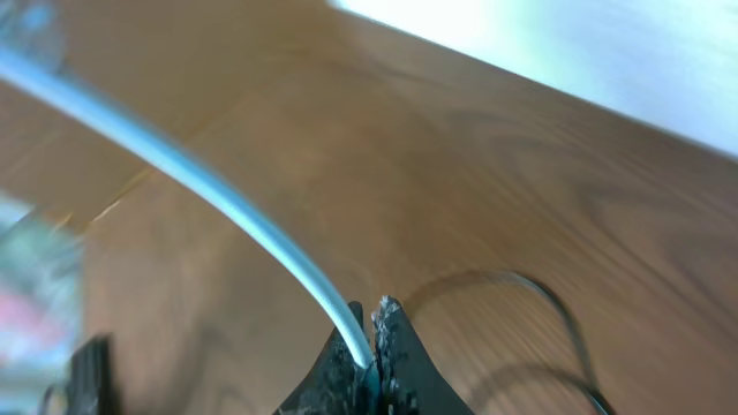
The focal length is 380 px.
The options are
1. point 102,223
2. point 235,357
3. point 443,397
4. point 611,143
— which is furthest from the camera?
point 102,223

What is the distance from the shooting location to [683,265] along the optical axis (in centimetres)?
32.1

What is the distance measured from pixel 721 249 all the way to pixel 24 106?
1031 millimetres

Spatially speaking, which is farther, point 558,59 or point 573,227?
point 558,59

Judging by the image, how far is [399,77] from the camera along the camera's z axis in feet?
2.059

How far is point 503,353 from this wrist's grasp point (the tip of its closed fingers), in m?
0.302

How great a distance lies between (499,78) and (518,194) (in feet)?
0.644

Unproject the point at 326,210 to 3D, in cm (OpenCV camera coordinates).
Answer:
(-5.6, 0.7, 54.4)

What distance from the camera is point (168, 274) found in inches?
25.03

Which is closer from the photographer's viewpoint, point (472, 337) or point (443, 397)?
point (443, 397)

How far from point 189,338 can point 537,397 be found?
46.0 centimetres

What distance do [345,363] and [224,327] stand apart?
0.507 metres

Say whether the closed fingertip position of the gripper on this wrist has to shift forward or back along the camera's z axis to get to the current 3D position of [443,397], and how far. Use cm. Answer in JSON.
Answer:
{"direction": "back", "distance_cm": 3.8}

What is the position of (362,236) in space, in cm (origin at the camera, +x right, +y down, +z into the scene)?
(-0.4, 4.1, 49.1)

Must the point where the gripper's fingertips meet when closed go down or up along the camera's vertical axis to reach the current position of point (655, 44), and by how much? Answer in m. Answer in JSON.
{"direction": "up", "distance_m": 0.180}

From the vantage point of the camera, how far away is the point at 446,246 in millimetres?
430

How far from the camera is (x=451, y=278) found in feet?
1.336

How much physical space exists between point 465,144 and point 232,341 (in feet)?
1.333

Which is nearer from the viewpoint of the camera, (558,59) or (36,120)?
(558,59)

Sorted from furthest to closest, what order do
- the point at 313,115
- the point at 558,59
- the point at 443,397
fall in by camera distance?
the point at 313,115 → the point at 558,59 → the point at 443,397

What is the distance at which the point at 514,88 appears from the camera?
1.657 feet

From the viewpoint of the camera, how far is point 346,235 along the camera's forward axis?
50.4cm

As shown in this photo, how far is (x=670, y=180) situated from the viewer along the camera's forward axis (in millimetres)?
360

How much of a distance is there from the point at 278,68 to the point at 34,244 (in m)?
0.665

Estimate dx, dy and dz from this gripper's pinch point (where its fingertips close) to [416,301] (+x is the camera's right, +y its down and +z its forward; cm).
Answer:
(5.7, 7.0, 31.7)

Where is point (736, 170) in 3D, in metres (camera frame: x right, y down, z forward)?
(0.339, -0.033, 0.340)

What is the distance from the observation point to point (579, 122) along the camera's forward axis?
1.430ft
